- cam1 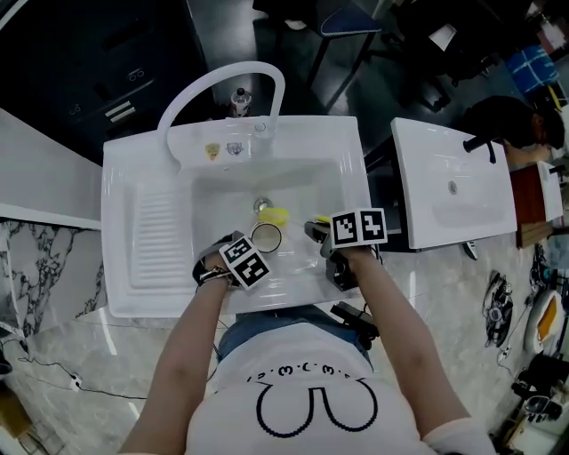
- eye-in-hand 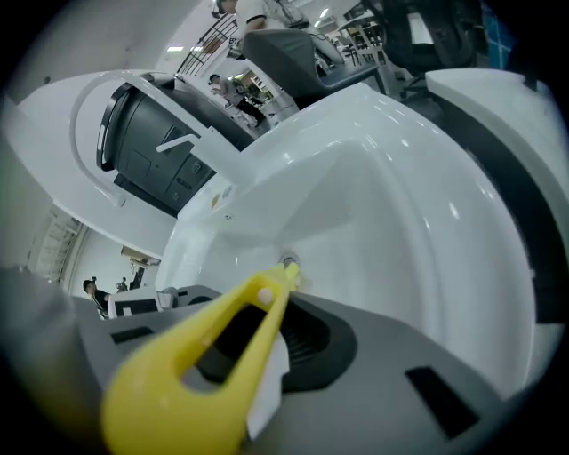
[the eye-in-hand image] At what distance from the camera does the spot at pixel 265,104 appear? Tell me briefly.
Estimated at 2.577m.
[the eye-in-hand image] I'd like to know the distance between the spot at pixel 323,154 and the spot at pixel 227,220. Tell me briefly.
Close to 0.254m.
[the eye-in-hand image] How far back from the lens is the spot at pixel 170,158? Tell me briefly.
It's roughly 0.448m from the lens.
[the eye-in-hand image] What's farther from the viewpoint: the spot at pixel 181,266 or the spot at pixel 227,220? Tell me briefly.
It's the spot at pixel 181,266.
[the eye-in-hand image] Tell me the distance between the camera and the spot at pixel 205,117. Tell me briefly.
Looks like 0.441m.
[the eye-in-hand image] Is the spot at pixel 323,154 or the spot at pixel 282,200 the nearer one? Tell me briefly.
The spot at pixel 323,154 is nearer.
